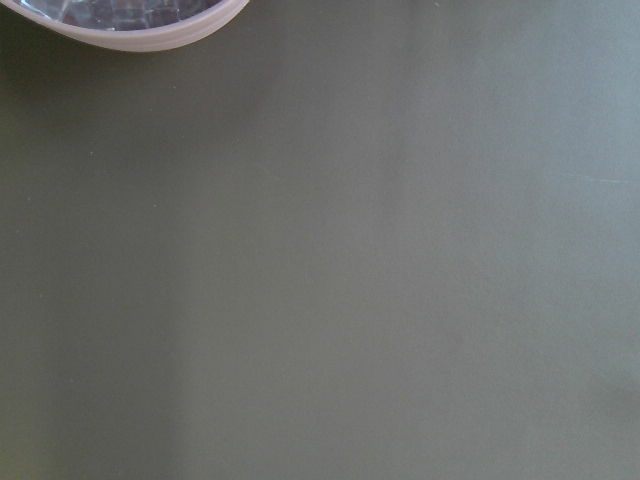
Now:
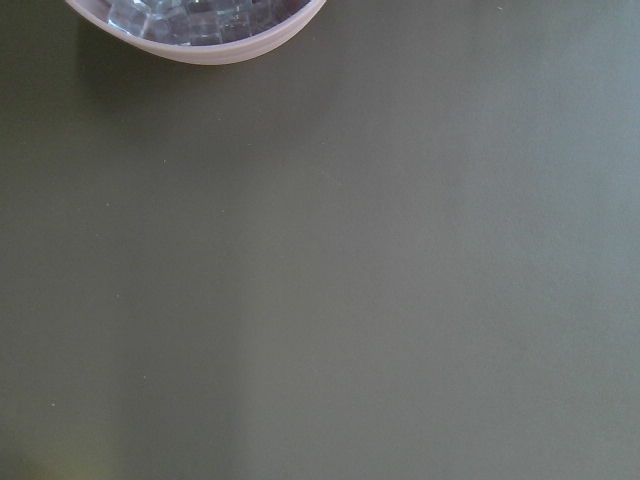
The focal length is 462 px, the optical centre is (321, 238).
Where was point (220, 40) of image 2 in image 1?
[146, 25]
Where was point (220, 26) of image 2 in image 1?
[146, 11]
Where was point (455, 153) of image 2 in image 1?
[393, 148]
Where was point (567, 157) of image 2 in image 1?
[500, 153]
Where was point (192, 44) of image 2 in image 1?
[116, 29]
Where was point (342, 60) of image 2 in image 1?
[279, 51]
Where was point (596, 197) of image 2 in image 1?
[528, 192]
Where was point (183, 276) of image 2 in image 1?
[112, 275]
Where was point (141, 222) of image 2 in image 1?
[65, 218]
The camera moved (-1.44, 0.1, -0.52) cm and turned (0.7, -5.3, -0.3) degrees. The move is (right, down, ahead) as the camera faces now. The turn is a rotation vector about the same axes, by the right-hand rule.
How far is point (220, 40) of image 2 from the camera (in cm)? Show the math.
Match in image 1: (146, 25)
Lens distortion: small
Corrected for the turn = (146, 25) rotated by (-0.7, 5.3, 0.3) degrees = (195, 37)
Shift in x = 195 - 220 = -25 px
Pixels from centre = 195 - 321 = -126 px
Depth = (focal length * move right - pixels from centre * move ahead) / shift = (462 * (-1.44) - (-126) * (-0.52)) / (-25) = (-665.28 - 65.52) / (-25) = -730.8 / (-25) = 29.2 cm
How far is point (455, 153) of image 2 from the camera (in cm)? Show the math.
Match in image 1: (393, 148)
Lens distortion: small
Corrected for the turn = (393, 148) rotated by (-0.7, 5.3, 0.3) degrees = (438, 153)
Shift in x = 438 - 455 = -17 px
Pixels from centre = 438 - 321 = 117 px
Depth = (focal length * move right - pixels from centre * move ahead) / shift = (462 * (-1.44) - 117 * (-0.52)) / (-17) = (-665.28 - (-60.84)) / (-17) = -604.44 / (-17) = 35.6 cm
